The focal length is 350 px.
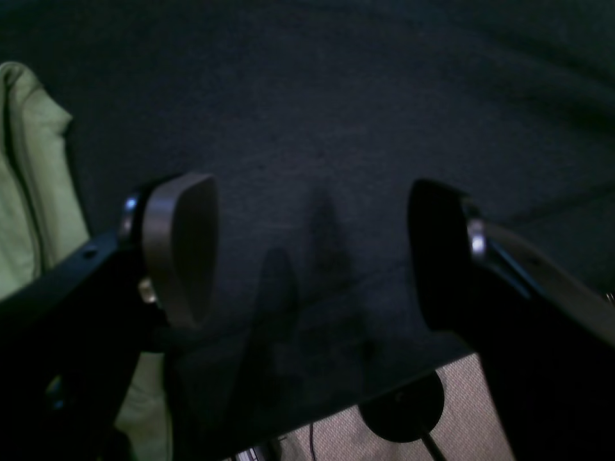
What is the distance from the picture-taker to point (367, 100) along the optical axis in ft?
0.613

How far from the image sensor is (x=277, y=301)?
0.176 meters

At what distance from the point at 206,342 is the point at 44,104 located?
0.148 m

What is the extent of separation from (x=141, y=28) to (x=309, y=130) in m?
0.107

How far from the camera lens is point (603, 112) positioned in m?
0.188

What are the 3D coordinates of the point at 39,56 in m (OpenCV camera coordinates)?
(-0.143, -0.093, 0.186)

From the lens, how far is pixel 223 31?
0.621ft

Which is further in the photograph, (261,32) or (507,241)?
(261,32)

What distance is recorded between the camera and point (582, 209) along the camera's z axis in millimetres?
182

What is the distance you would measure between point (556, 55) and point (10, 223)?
299 millimetres

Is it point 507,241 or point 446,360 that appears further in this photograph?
point 446,360

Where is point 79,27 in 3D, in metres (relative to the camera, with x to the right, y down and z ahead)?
(-0.123, -0.109, 0.188)

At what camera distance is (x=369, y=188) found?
182 mm

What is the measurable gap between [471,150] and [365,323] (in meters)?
0.106

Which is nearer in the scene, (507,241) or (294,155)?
(507,241)

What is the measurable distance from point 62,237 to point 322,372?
0.478 ft

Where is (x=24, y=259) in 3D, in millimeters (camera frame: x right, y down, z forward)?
(-137, 14, 170)

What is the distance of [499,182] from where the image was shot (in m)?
0.183

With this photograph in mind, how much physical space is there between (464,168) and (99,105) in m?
0.194

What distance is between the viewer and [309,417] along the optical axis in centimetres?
17.1

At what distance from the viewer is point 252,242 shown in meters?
0.178
